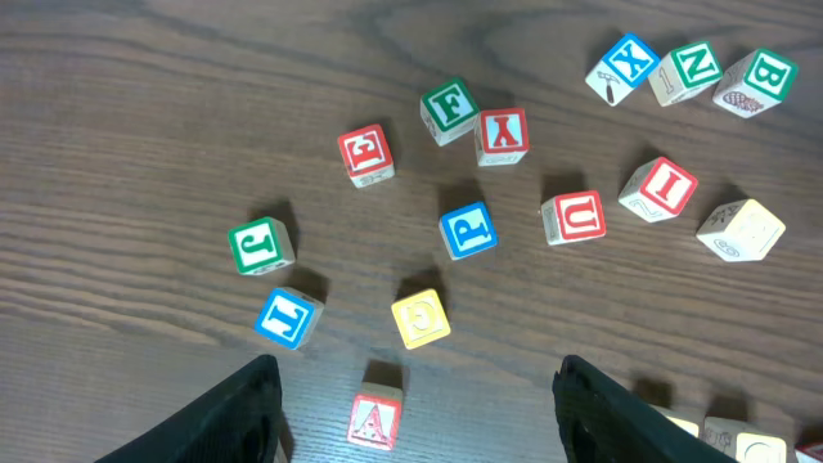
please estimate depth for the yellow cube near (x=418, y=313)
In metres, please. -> 0.263
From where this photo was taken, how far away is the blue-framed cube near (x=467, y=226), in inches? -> 10.6
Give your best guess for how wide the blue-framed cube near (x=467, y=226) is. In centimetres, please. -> 3.3
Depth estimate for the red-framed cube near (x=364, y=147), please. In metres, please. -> 0.275
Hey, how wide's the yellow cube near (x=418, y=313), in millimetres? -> 29
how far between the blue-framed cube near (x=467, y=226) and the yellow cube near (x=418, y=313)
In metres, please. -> 0.063
